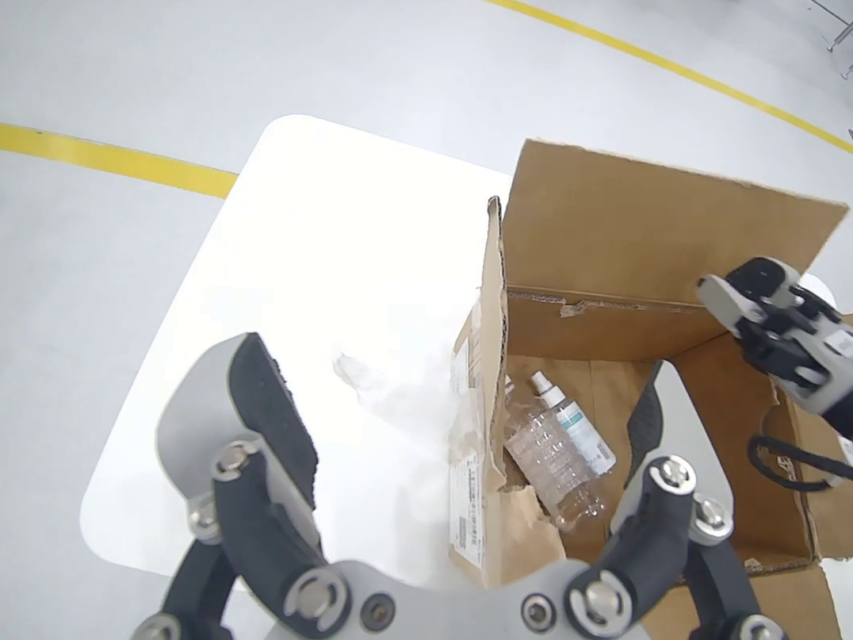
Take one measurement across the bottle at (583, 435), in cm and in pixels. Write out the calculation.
Physical size ≈ 13.6 cm
Edge pixels: (537, 372), (609, 470)
Apparent size = √((609 − 537)² + (470 − 372)²) = 122 px
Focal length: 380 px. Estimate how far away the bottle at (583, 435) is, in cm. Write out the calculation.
Depth = focal length × physical size ÷ apparent size = 380 × 13.6 ÷ 122 = 42.4 cm
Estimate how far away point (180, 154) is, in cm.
114.5
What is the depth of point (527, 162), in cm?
25.6
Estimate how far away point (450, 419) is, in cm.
44.2
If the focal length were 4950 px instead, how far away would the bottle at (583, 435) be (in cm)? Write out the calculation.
Depth = focal length × physical size ÷ apparent size = 4950 × 13.6 ÷ 122 = 551.8 cm
